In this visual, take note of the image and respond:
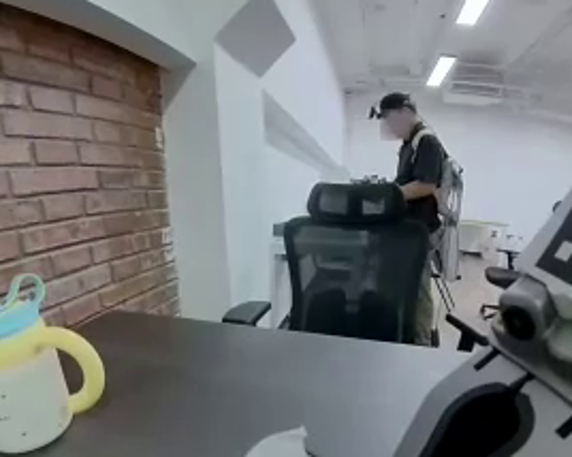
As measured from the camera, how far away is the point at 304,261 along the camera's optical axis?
48.05 inches

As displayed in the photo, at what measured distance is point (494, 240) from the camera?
5196 millimetres

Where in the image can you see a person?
(412, 176)

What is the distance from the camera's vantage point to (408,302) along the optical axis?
1115mm

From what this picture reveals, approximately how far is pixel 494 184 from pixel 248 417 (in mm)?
6226

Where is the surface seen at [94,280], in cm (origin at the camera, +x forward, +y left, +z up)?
(68.0, 45.3, -10.4)

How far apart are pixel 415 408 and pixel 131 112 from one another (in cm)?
94.8

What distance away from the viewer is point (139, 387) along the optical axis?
0.38 meters

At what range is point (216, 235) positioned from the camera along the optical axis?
3.283 feet

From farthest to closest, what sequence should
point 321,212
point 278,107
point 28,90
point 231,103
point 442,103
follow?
point 442,103
point 278,107
point 321,212
point 231,103
point 28,90

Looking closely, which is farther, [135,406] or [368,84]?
[368,84]

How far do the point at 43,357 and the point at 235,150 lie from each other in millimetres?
894

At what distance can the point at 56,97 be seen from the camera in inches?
23.82

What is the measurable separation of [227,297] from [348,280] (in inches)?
17.55

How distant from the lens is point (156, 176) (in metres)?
0.97

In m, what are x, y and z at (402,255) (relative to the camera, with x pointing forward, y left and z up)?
(1.170, -0.417, -0.082)

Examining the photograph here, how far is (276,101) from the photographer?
1.69 meters

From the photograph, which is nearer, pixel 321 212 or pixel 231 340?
pixel 231 340
